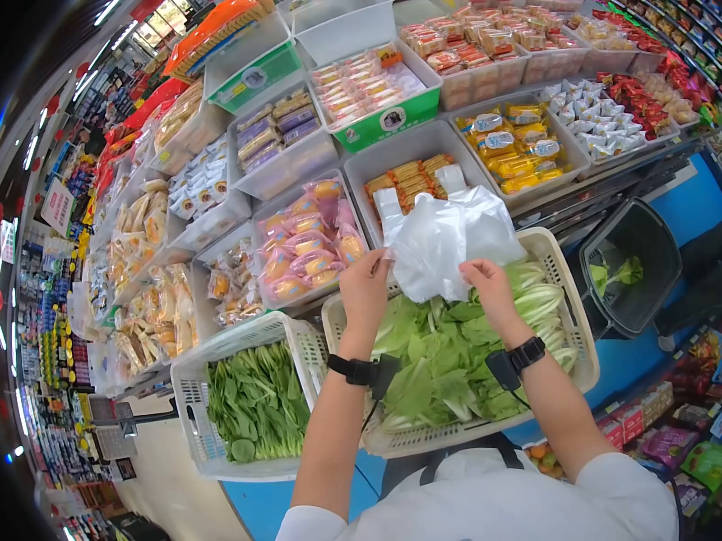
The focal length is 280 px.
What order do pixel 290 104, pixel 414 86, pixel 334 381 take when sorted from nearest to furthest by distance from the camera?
pixel 334 381 → pixel 414 86 → pixel 290 104

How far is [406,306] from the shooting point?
0.720m

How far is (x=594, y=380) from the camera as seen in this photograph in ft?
1.429

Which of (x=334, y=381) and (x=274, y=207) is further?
(x=274, y=207)

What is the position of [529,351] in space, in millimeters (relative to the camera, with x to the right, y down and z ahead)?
(248, 120, 344)

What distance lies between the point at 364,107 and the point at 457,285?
44.9 cm

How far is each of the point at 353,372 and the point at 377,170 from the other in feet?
1.980

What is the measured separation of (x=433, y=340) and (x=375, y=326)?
0.937 ft

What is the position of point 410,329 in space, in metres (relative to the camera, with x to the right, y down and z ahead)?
(0.123, 0.147, 0.677)

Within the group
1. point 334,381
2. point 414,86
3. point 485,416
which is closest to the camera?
point 334,381

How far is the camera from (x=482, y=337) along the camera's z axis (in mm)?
577

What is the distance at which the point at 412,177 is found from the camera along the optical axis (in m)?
0.756

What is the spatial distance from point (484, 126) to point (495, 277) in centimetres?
44.2

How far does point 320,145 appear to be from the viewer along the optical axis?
0.700m

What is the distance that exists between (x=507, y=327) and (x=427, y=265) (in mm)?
164

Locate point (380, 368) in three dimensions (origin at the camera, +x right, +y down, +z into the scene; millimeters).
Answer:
(27, 145, 391)

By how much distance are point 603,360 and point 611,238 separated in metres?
0.580

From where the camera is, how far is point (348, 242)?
0.641 metres

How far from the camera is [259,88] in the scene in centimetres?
65.6

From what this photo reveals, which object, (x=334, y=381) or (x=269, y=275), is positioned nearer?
(x=334, y=381)

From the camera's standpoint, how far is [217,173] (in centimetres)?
67.8

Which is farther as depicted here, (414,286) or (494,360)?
(414,286)

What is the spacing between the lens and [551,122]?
0.556 meters
